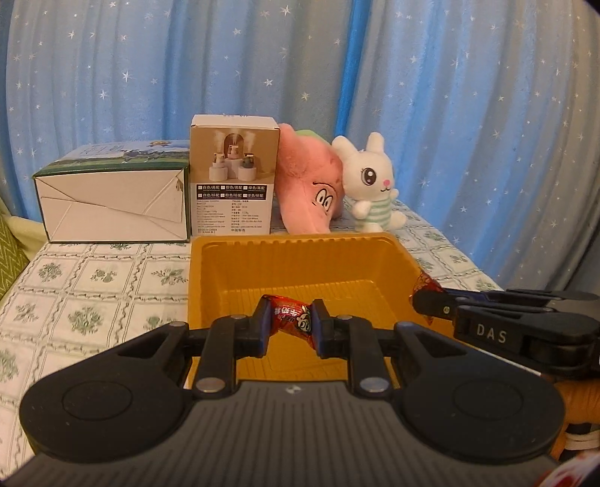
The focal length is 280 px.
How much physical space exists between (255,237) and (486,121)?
76.0 cm

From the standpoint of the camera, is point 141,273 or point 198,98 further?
point 198,98

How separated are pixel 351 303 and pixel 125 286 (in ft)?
0.979

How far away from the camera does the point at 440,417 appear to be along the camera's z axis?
0.044 metres

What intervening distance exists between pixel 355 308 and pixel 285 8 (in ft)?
2.164

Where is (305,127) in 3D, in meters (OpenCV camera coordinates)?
(0.028, -0.247, 0.597)

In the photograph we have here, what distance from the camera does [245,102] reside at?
634mm

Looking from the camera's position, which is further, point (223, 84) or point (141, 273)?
point (223, 84)

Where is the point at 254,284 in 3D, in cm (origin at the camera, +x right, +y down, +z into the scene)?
(-4.9, 5.9, 34.8)

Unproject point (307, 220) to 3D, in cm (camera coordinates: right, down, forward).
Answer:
(2.2, -2.7, 43.5)

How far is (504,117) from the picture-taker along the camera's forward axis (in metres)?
0.584

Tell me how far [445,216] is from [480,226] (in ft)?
0.413

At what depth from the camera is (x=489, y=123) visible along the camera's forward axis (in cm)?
62.2

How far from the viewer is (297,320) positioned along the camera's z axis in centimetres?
13.4

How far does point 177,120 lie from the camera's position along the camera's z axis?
669mm

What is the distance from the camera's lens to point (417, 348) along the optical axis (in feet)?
0.244

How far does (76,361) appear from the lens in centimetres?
20.9

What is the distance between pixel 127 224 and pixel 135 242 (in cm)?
3.4

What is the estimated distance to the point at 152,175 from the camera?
0.358 meters

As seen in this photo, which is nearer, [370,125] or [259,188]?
[259,188]

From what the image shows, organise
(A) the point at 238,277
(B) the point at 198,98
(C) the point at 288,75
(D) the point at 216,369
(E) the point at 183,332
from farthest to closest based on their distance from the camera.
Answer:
1. (B) the point at 198,98
2. (C) the point at 288,75
3. (A) the point at 238,277
4. (E) the point at 183,332
5. (D) the point at 216,369

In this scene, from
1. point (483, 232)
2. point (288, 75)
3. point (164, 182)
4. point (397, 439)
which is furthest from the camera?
point (483, 232)

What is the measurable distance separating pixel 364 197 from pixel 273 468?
45.6 cm
